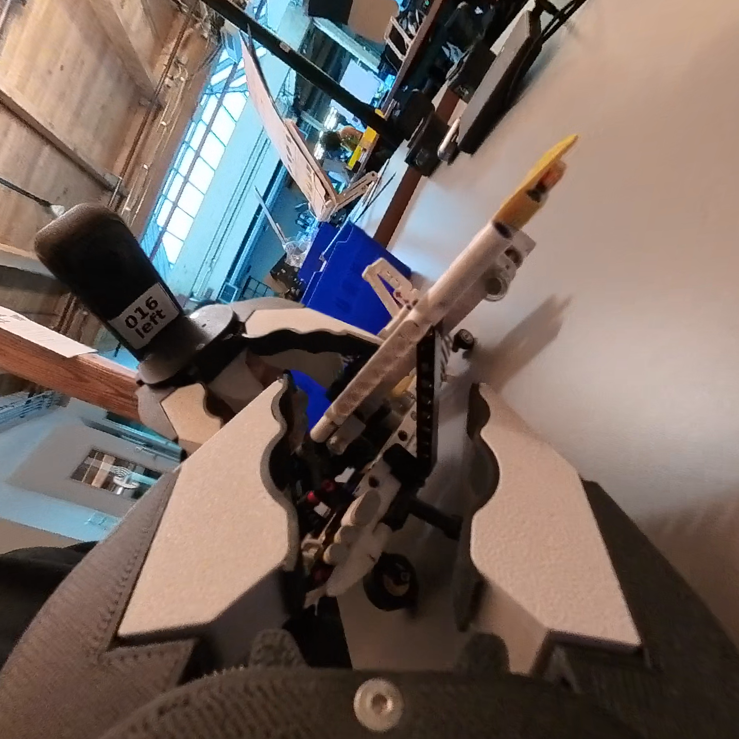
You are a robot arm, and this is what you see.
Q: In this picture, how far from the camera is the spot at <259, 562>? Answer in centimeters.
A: about 6.8 cm
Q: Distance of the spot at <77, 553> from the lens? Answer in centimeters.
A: about 38.0 cm
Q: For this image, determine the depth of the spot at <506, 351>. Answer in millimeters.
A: about 260 mm
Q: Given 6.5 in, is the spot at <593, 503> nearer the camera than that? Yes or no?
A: yes
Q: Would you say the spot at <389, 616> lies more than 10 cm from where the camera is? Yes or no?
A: yes
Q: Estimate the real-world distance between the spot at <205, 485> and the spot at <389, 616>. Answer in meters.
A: about 0.201 m
